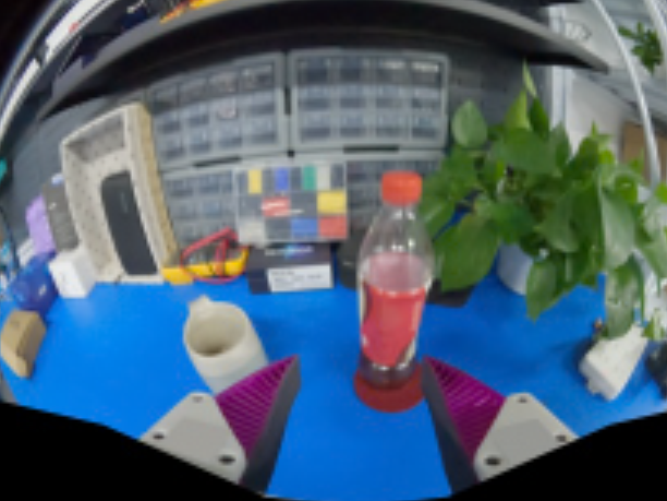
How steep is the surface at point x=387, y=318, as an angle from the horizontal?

81 deg.

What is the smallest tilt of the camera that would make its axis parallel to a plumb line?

61 deg.

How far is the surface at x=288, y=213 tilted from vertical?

14 deg.

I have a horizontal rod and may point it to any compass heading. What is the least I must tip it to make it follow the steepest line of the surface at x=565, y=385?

0 deg.

